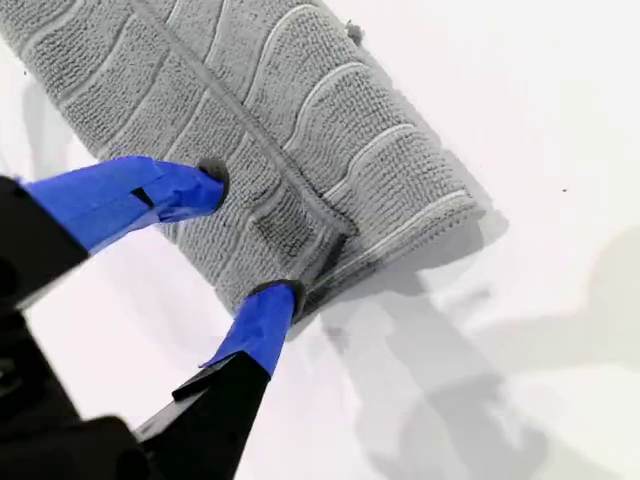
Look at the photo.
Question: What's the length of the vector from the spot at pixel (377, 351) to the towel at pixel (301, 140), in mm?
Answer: ~79 mm

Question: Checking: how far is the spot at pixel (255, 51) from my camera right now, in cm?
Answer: ~14.8 cm

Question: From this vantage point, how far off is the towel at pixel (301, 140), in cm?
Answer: ~14.4 cm

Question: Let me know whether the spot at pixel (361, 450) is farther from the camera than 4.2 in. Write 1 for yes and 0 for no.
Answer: 1

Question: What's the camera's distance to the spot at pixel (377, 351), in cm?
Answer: ~16.2 cm

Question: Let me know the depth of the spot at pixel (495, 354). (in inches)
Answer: ~5.6 in

